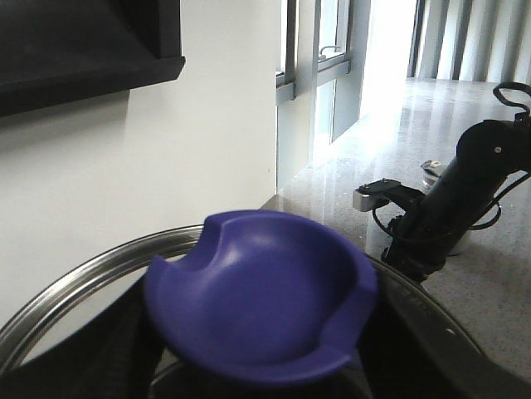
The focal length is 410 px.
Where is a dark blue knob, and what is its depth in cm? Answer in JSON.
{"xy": [260, 298], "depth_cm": 10.5}
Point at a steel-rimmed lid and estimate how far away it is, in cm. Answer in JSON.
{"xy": [78, 282], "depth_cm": 16.9}
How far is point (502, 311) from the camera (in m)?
0.543
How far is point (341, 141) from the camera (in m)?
1.187
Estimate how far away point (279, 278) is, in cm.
11.0
